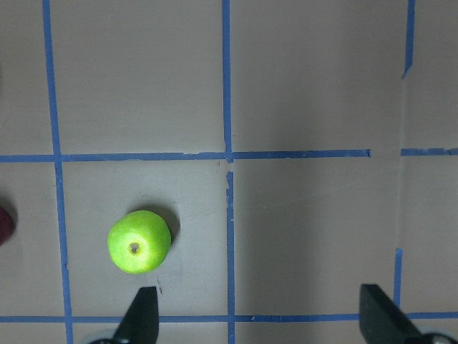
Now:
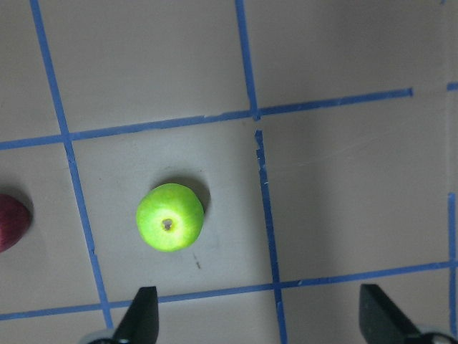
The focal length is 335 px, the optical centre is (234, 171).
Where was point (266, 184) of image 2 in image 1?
[232, 221]
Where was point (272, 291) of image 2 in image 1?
[226, 323]
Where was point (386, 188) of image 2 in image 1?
[341, 238]
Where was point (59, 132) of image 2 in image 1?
[51, 153]
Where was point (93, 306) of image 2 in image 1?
[57, 318]
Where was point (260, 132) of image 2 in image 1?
[231, 173]
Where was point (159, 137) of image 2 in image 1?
[140, 167]
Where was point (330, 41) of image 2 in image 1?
[299, 102]
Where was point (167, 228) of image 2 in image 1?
[134, 251]
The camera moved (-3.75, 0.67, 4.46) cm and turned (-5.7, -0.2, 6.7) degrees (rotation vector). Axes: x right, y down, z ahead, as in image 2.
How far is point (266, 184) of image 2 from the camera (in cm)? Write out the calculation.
Same point in image 1: (232, 221)
Lens distortion: small
With the camera's turn undone = (232, 221) rotated by (5.7, 0.2, -6.7) degrees = (237, 187)
Parallax in x = 237 - 266 = -29 px
Pixels from centre = 237 - 234 = 3 px
Depth = (focal length · move right - pixels from centre · move ahead) / parallax = (335 · (-3.75) - 3 · 4.46) / (-29) = (-1256.25 - 13.38) / (-29) = -1269.63 / (-29) = 43.8 cm
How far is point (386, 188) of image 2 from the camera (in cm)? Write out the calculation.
Same point in image 1: (341, 238)
Lens distortion: small
With the camera's turn undone = (341, 238) rotated by (5.7, 0.2, -6.7) degrees = (346, 191)
Parallax in x = 346 - 386 = -40 px
Pixels from centre = 346 - 234 = 112 px
Depth = (focal length · move right - pixels from centre · move ahead) / parallax = (335 · (-3.75) - 112 · 4.46) / (-40) = (-1256.25 - 499.52) / (-40) = -1755.77 / (-40) = 43.9 cm
